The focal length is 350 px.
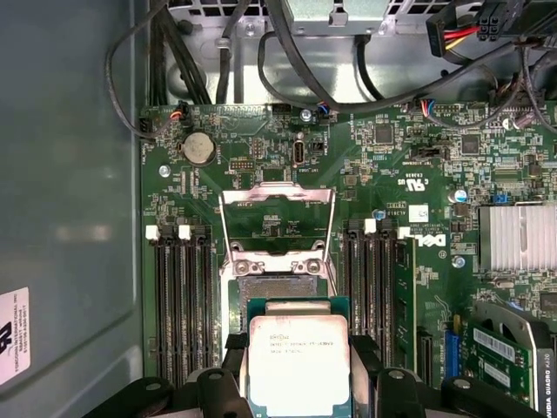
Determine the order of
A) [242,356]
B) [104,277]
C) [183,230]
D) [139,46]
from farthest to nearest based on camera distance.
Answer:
[139,46] > [183,230] > [104,277] > [242,356]

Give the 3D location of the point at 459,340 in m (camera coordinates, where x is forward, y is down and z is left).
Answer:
(0.215, 0.080, -0.115)

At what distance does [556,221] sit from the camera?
21.5 cm

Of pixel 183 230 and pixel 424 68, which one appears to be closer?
pixel 183 230

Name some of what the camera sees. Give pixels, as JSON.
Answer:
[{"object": "cover", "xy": [278, 192]}]

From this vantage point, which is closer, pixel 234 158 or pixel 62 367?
pixel 62 367

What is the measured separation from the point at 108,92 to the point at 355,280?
18.8 cm

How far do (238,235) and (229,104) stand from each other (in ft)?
0.287

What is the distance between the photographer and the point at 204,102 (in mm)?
239

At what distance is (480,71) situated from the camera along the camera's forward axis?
0.242 meters

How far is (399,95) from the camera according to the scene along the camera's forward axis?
0.223m

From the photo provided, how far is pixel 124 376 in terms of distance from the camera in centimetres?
20.6

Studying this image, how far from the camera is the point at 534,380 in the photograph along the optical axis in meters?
0.158

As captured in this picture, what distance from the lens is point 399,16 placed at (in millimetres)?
235

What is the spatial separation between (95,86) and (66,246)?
0.280 feet

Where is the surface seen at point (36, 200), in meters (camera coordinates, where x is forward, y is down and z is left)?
(0.134, -0.005, 0.095)

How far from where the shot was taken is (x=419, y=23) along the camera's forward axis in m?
0.242

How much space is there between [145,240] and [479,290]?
22.5cm
